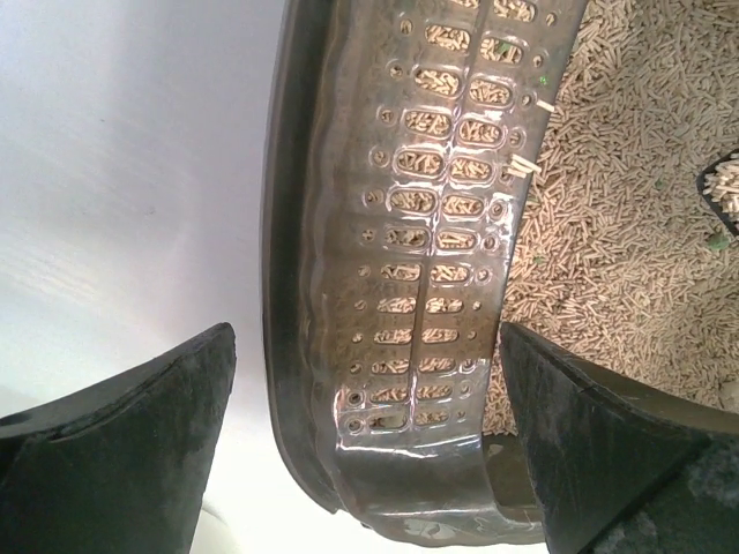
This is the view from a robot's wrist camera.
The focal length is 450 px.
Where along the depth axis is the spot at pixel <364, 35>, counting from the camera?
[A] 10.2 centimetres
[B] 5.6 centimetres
[A] 10.2 centimetres
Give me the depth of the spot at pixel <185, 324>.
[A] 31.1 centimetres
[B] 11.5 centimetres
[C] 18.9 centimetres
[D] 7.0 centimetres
[C] 18.9 centimetres
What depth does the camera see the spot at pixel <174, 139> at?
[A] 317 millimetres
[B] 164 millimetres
[B] 164 millimetres
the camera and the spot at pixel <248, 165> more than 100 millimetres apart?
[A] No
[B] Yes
[B] Yes
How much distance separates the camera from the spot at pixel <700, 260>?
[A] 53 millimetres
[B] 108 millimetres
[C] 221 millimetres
[C] 221 millimetres
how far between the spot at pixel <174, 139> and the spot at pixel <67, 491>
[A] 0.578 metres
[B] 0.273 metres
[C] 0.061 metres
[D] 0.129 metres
[D] 0.129 metres
